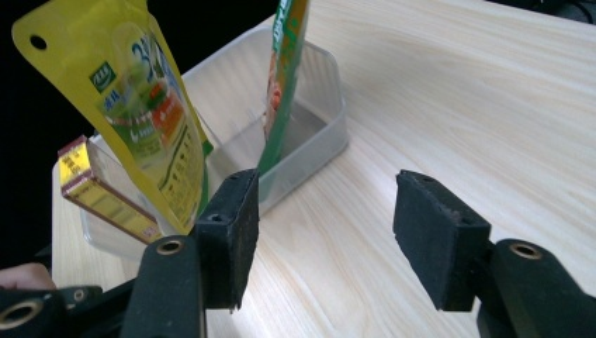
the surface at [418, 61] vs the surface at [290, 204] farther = surface at [418, 61]
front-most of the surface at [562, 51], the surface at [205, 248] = surface at [205, 248]
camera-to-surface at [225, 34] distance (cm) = 90.8
